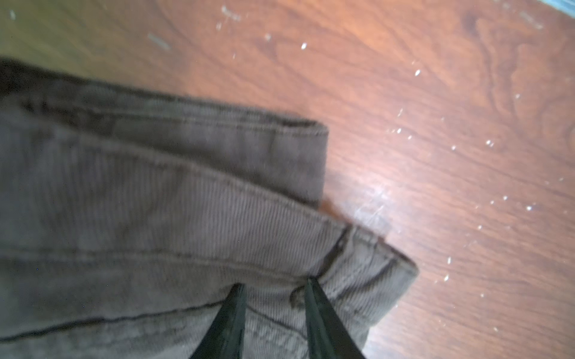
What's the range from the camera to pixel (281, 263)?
From the viewpoint of this photo, pixel (281, 263) is 10.2 cm away.

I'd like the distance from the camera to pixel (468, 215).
The distance between the lens and pixel (468, 215) is 10.7 cm.

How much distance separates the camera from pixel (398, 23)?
Measured from the camera, pixel (398, 23) is 9.5 cm away.

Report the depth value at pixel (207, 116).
The image puts pixel (207, 116) at a depth of 9.6 cm.

